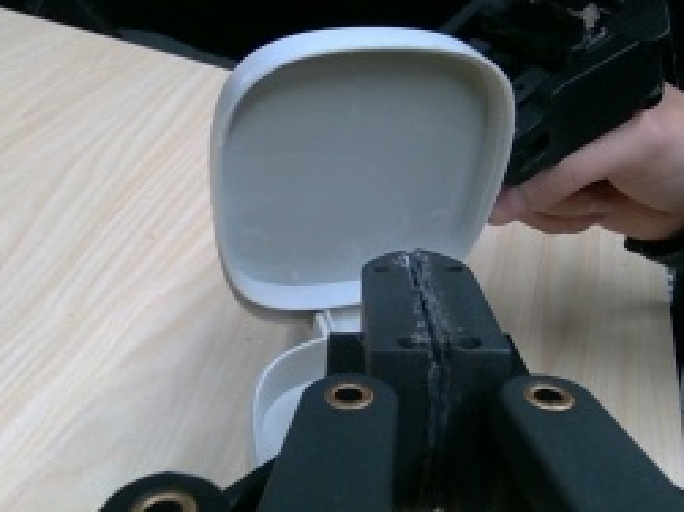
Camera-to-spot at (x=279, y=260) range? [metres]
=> 0.16
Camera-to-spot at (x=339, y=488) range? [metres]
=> 0.06
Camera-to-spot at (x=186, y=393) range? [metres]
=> 0.26
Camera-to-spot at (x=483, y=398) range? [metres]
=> 0.08
